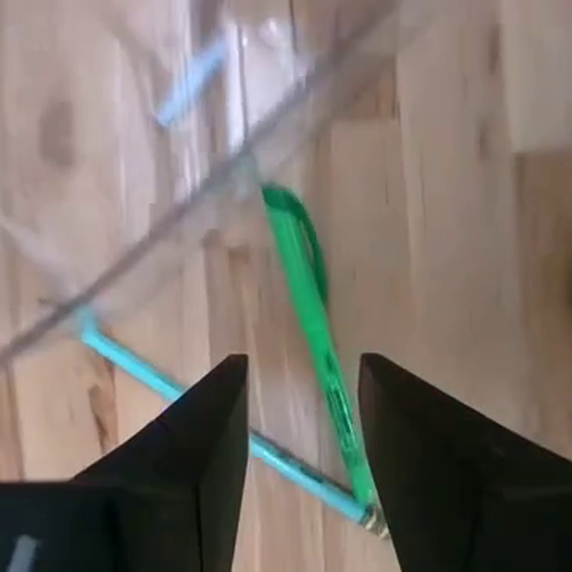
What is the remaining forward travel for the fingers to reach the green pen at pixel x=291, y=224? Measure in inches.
4.7
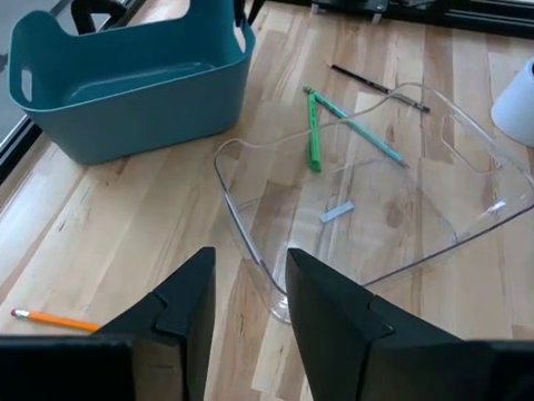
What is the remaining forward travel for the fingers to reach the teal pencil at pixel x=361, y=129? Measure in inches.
15.5
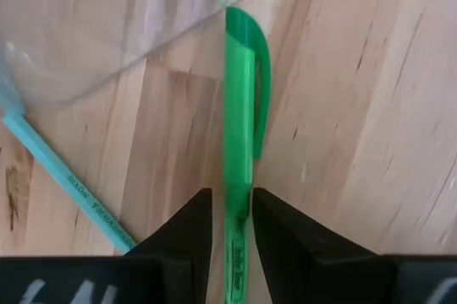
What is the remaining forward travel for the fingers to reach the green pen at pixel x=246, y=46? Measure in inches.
0.4
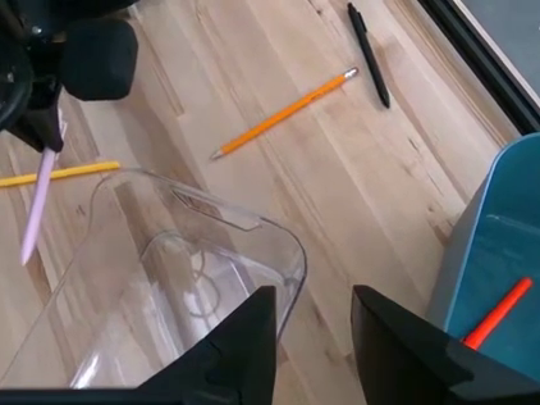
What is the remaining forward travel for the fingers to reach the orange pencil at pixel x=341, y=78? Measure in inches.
15.6
